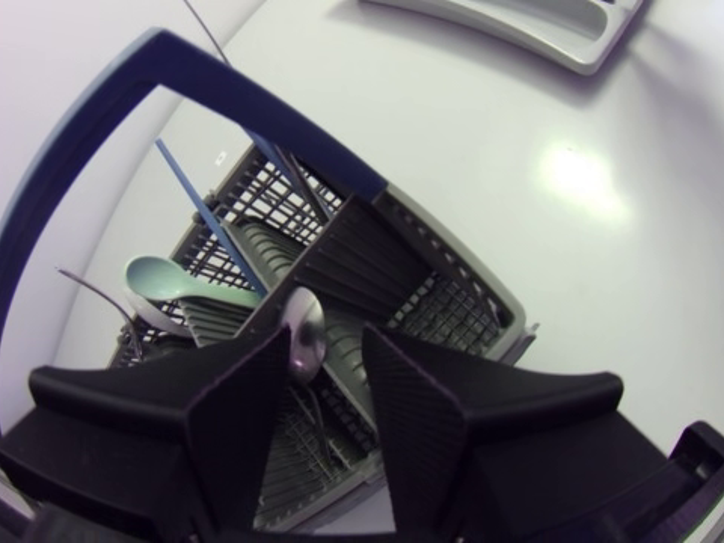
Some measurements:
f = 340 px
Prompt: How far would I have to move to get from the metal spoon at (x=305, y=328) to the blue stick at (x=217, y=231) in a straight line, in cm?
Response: 7.7cm

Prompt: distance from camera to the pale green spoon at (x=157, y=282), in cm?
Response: Roughly 16.0cm from the viewpoint.

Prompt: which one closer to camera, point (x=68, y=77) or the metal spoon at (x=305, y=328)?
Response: Pretty sure it's the metal spoon at (x=305, y=328).

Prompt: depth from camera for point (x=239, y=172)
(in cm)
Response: Its depth is about 16.7cm.

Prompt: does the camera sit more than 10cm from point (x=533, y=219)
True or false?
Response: true

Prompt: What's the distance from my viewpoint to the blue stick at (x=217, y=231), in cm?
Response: Around 16.6cm.

